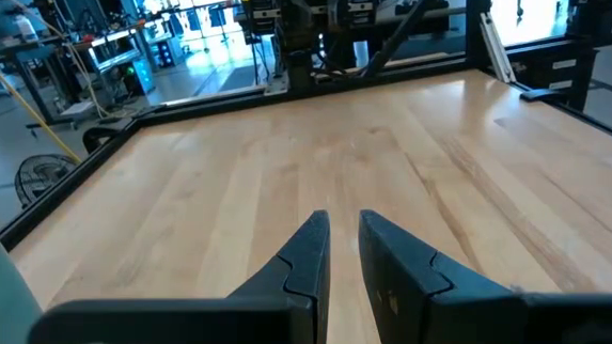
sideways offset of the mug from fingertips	205 mm left
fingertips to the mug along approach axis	75 mm
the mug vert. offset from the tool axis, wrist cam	110 mm down
